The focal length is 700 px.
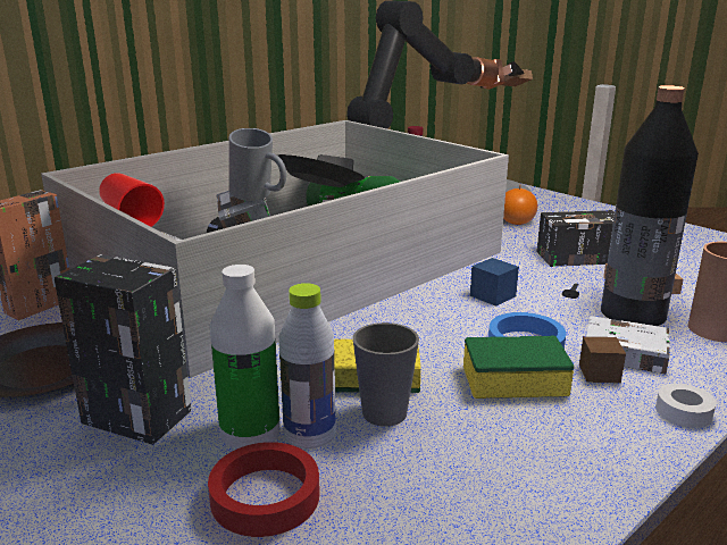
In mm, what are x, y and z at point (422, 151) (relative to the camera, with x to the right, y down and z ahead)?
(106, -219, 1270)

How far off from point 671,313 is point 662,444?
32.5cm

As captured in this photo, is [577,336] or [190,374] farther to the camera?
[577,336]

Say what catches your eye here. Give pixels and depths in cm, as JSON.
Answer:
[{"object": "plate", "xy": [18, 363], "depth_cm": 85.4}, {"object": "bottle", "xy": [307, 370], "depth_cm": 67.3}, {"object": "block", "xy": [602, 359], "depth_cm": 81.3}]

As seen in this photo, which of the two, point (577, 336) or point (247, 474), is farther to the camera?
point (577, 336)

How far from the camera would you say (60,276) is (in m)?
0.68

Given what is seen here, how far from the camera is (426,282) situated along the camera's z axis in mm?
1090

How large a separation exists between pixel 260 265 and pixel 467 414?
0.995ft

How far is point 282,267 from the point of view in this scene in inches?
34.66

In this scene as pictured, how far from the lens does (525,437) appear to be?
72.7cm

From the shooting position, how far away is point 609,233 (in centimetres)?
113.6

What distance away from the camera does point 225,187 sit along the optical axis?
125.5 centimetres

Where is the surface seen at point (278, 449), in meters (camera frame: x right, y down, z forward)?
(-0.081, 0.169, 0.670)

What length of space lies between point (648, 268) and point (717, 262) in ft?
0.27

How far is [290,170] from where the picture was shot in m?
1.19

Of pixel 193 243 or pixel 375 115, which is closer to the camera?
pixel 193 243

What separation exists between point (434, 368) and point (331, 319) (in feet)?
0.60

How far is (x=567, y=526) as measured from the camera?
61.1 cm
